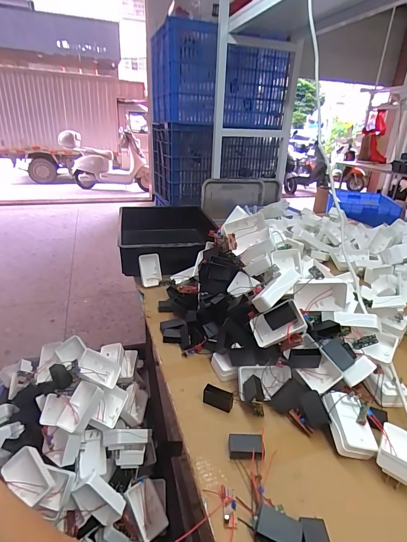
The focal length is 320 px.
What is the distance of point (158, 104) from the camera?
5.480 ft

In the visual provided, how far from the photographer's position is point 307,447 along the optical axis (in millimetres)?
473

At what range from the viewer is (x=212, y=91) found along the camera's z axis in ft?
5.043

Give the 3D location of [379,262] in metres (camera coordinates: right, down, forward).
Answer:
(0.559, -0.026, 1.009)

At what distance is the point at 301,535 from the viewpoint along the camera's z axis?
0.350 m

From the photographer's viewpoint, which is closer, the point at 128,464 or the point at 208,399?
the point at 208,399

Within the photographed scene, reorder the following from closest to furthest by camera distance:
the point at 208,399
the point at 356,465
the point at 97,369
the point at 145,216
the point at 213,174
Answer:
the point at 356,465 → the point at 208,399 → the point at 97,369 → the point at 145,216 → the point at 213,174

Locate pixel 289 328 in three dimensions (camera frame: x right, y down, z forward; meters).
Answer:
(0.146, 0.097, 0.537)

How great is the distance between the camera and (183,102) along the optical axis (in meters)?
1.482

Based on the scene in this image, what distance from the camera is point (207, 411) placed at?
524mm

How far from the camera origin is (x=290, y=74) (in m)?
1.534

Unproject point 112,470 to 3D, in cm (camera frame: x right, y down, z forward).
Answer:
(-18.4, 40.3, 64.1)

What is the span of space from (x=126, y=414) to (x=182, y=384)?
0.221 m

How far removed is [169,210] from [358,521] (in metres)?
1.191

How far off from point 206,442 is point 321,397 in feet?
0.645

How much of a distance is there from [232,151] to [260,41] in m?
0.516

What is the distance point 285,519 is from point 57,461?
437mm

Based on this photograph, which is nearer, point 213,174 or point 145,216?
point 145,216

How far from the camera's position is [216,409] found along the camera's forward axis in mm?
527

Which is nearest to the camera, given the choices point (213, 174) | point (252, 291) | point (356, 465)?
point (356, 465)

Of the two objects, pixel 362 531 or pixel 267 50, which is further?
pixel 267 50

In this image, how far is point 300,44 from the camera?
129.1cm

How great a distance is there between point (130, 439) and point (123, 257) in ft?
1.614
